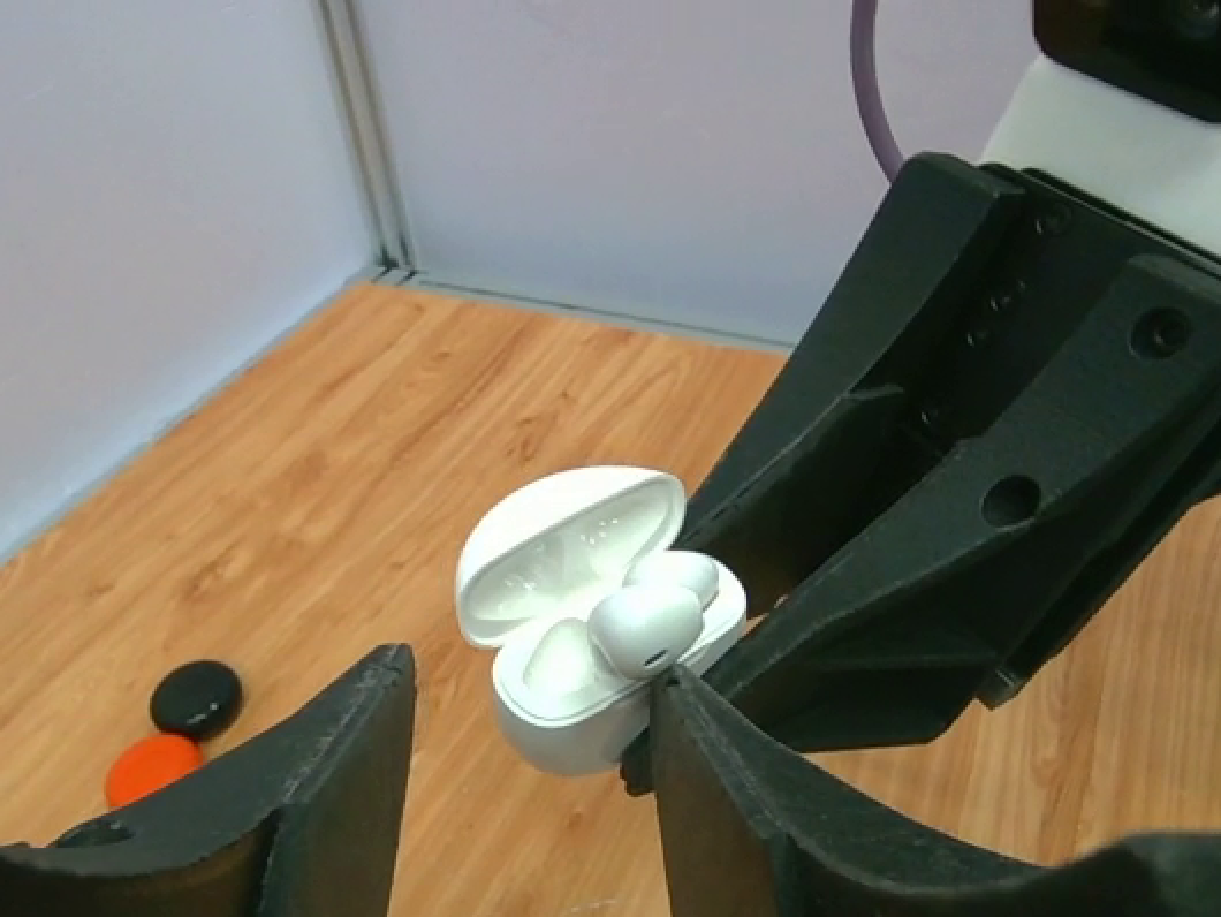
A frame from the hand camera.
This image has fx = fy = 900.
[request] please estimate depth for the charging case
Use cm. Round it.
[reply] 15 cm
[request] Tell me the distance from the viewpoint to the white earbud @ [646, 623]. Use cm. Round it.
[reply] 14 cm
